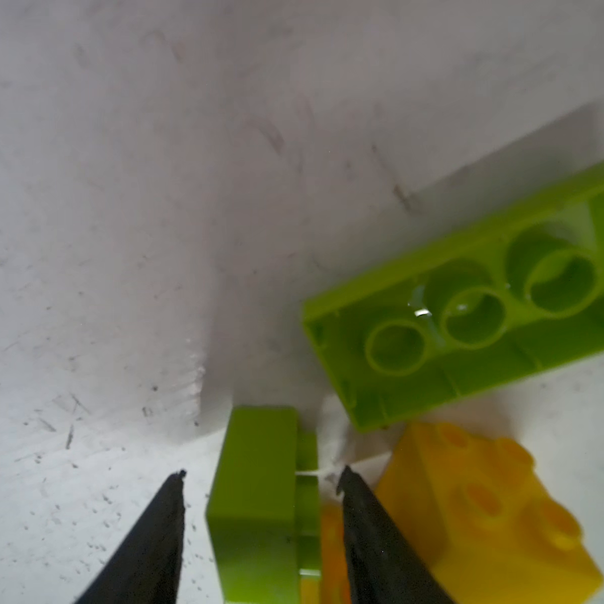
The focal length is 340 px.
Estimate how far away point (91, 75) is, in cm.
7.0
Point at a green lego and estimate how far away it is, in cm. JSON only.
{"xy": [264, 502], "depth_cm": 7.4}
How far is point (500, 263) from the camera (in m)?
0.07
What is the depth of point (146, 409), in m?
0.10
